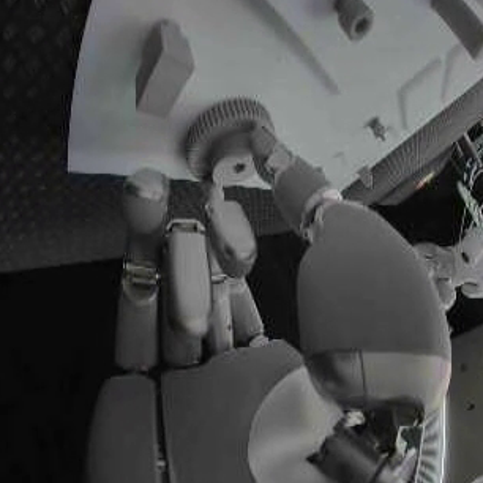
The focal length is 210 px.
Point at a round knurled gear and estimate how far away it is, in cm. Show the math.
Position in the image: (228, 119)
Opposite edges: (187, 159), (260, 103)
Span in pixels = √((260 − 187)² + (159 − 103)²) = 92 px
Physical span ≈ 5.0 cm
Distance from the camera = focal length × physical span ÷ span in pixels = 210 × 5.0 ÷ 92 = 11.4 cm
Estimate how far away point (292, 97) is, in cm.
13.1
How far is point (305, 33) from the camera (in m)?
0.088
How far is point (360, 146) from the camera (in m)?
0.249
